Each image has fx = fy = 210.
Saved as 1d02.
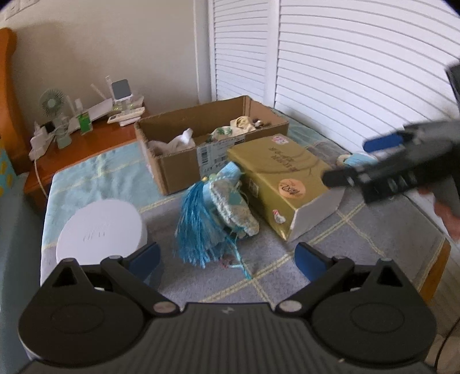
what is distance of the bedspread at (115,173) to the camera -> 13.6 in
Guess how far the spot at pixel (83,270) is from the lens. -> 3.0 in
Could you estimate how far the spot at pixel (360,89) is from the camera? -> 12.4 in
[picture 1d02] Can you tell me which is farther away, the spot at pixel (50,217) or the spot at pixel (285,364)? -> the spot at pixel (50,217)
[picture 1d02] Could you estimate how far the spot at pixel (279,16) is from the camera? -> 15.2 in
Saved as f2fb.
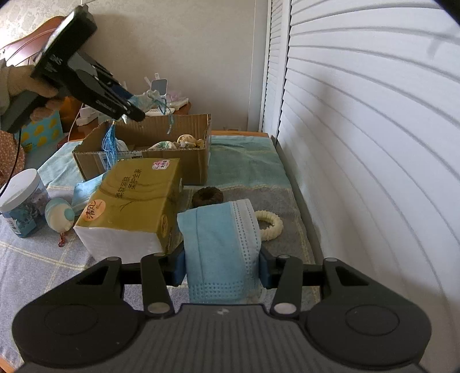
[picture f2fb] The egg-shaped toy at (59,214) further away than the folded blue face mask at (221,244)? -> yes
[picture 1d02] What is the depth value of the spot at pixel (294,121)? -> 18.7 in
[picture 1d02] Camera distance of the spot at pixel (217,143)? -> 11.1 in
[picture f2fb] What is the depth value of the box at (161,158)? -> 11.4 in
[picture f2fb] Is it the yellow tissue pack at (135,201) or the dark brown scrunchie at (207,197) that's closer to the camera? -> the yellow tissue pack
